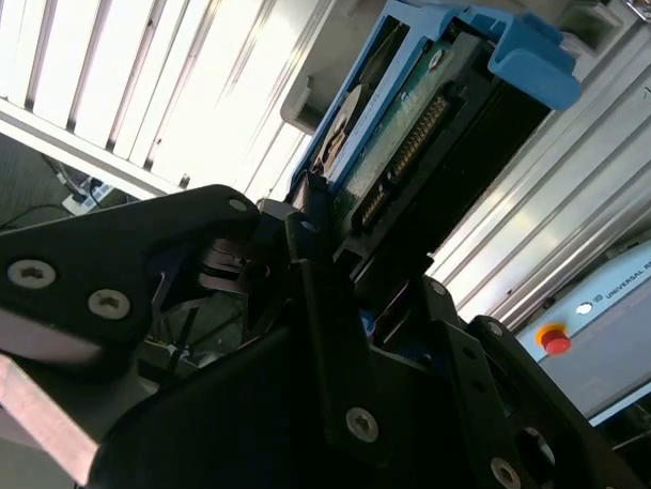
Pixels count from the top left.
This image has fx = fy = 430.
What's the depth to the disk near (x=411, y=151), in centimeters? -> 10.5 cm
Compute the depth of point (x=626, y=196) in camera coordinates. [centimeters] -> 45.2 cm
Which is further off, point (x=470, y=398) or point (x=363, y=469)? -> point (x=470, y=398)
